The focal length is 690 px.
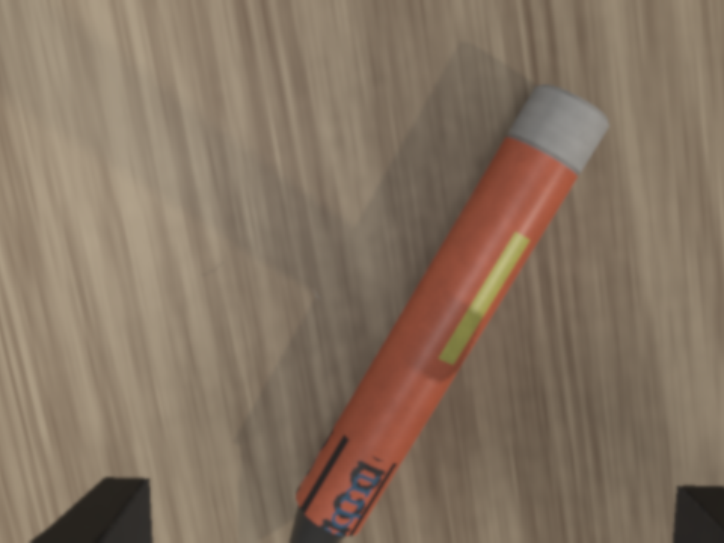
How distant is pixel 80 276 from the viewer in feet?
0.551

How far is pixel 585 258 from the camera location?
165 mm

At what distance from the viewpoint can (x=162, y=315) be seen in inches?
6.66

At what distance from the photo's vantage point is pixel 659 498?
174 mm

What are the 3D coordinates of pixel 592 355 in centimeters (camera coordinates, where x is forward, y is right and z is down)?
(16.9, 5.6, 2.0)

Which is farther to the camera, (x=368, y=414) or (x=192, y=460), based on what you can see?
(x=192, y=460)

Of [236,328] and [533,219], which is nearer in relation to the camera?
[533,219]

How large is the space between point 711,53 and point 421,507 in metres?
0.129

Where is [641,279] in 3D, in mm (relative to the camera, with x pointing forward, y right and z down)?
(165, 67, 2)

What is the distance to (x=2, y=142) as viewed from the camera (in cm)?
16.3

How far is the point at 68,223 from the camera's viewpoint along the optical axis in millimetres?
166

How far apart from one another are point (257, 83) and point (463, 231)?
2.33 inches

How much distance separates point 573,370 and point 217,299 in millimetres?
89

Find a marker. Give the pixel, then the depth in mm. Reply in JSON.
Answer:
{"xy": [447, 312], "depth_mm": 149}

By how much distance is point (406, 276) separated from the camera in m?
0.166

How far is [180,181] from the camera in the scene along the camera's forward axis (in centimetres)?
16.4

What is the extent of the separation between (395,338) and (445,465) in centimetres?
4.1
